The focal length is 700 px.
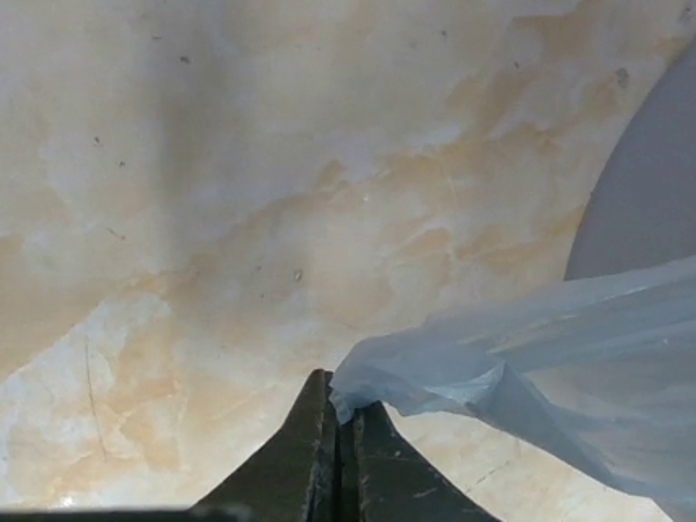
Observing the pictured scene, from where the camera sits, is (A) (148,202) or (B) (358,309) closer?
(A) (148,202)

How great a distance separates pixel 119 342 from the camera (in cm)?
15.8

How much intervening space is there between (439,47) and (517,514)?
17.7 cm

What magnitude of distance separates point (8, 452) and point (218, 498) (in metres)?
0.099

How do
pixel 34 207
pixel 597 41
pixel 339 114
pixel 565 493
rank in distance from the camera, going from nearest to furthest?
pixel 34 207, pixel 339 114, pixel 597 41, pixel 565 493

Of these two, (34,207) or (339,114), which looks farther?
(339,114)

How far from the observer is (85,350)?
0.155m

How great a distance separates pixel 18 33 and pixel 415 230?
10.0cm

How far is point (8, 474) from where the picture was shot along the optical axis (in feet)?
0.522

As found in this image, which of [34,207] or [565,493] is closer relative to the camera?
[34,207]

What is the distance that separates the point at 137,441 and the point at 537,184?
125 millimetres

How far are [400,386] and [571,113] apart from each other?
0.093 m

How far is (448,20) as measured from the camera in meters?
0.162

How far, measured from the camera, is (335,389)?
13.2 cm

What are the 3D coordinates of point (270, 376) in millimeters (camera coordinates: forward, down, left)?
(181, 30, 20)

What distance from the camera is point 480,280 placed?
20.0cm

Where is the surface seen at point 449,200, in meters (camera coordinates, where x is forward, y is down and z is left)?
(0.183, -0.015, -0.026)

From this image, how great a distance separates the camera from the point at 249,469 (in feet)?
0.302

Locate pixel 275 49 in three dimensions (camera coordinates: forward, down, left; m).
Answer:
(0.147, -0.043, 0.015)

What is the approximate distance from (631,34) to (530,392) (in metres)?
0.098

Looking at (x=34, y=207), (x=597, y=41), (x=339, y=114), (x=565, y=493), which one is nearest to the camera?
(x=34, y=207)

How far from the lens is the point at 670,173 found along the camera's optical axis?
0.648 ft

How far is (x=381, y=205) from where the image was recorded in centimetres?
17.5
